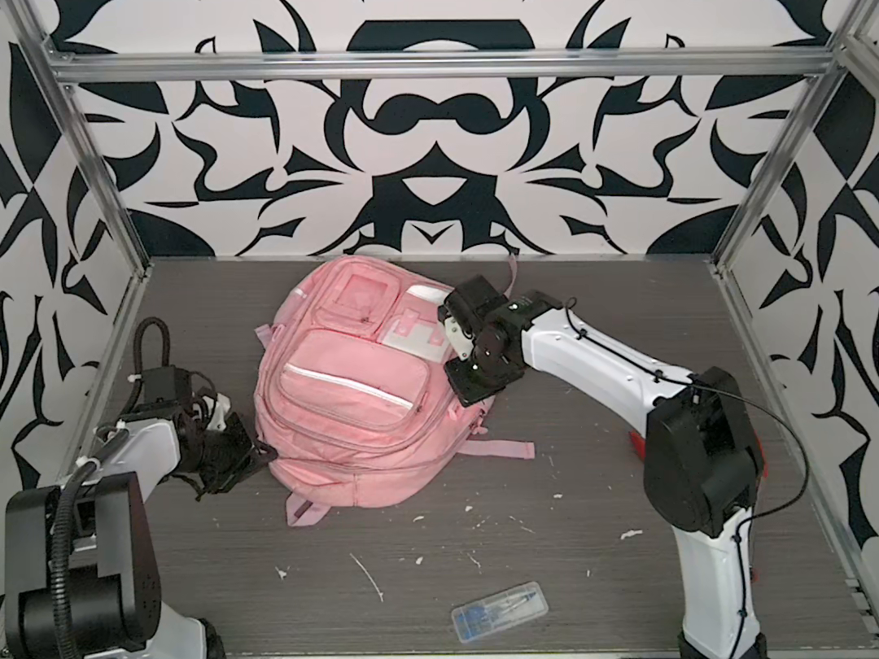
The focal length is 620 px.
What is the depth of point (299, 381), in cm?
94.1
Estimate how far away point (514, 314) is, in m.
0.701
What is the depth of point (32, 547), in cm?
45.5
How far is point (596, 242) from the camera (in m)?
1.268
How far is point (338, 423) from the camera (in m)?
0.887
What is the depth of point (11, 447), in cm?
89.7
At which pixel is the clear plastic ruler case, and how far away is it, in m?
(472, 621), 0.799 m
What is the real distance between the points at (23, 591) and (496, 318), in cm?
50.5
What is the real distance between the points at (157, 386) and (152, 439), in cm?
16.1
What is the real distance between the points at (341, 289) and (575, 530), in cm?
54.4
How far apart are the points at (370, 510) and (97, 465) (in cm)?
46.8
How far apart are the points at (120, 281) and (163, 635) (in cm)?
87.3
